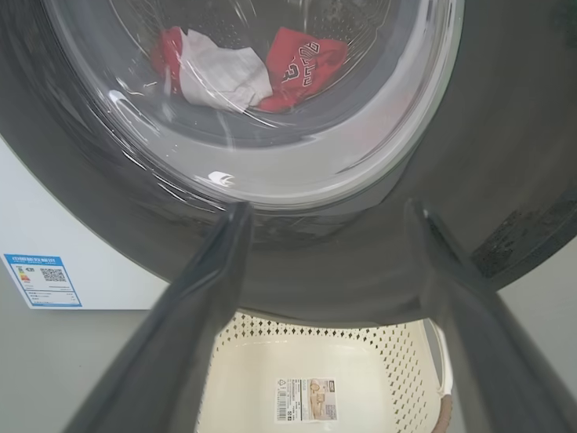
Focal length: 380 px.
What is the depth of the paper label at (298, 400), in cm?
51.3
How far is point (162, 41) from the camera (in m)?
0.417
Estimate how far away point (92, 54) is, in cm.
35.6
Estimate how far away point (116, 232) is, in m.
0.373
